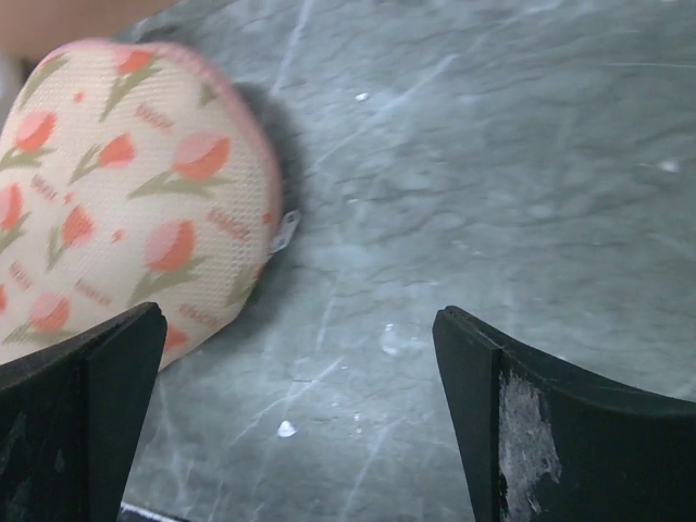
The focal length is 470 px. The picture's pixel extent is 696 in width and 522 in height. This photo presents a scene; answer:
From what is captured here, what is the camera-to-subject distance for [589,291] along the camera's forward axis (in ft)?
0.673

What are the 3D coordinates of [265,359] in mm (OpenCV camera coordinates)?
(-47, 55, 263)

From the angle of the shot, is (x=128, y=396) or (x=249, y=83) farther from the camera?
(x=249, y=83)

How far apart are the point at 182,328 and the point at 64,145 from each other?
0.378 feet

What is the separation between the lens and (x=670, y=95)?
192 mm

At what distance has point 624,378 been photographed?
0.202 meters

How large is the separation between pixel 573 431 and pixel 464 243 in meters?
0.156

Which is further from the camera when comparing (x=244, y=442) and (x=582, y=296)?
(x=244, y=442)

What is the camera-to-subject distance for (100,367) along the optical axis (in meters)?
0.101

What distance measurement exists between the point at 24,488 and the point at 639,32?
24.6 cm

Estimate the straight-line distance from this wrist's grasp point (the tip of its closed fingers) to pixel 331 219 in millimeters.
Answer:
105

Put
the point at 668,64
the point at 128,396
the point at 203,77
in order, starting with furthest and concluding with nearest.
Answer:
the point at 203,77
the point at 668,64
the point at 128,396

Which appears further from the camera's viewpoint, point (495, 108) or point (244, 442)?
point (244, 442)

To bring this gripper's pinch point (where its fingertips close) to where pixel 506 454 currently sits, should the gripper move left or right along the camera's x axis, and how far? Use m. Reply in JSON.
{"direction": "right", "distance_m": 0.047}

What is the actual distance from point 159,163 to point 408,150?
0.399 feet

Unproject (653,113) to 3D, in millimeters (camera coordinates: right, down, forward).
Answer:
(121, -59, 195)

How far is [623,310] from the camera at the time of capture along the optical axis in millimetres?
201

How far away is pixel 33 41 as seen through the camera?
0.285 m

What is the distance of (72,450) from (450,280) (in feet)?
0.565

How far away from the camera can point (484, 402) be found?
10.7 cm

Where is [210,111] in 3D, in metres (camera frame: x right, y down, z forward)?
(-0.068, -0.074, 0.227)

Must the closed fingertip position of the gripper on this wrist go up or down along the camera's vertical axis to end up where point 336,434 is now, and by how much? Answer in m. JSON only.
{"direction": "down", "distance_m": 0.074}

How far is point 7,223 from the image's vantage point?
256 mm

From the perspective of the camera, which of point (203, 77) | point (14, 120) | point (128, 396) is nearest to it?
point (128, 396)

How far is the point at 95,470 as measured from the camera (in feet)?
0.326

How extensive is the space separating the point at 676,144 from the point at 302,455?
226mm

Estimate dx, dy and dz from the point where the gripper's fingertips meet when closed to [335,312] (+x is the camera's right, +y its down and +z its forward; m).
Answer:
(0.009, 0.009, 0.098)
